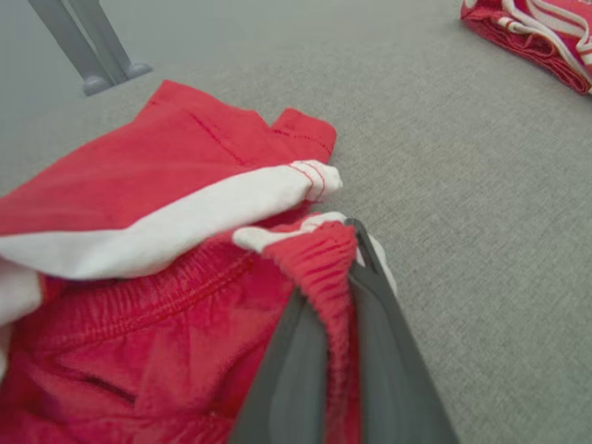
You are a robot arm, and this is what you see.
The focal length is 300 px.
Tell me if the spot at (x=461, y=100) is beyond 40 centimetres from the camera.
no
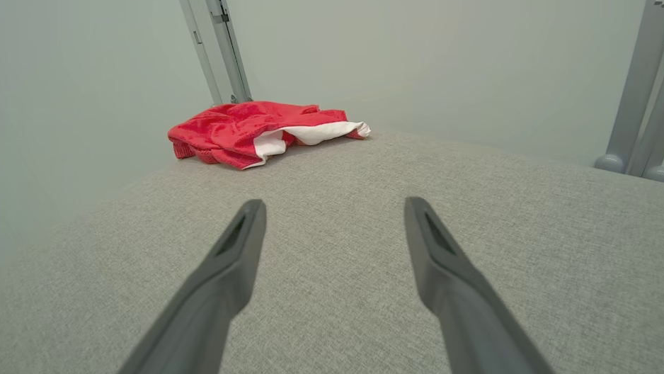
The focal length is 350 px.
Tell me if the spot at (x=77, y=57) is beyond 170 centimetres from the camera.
no
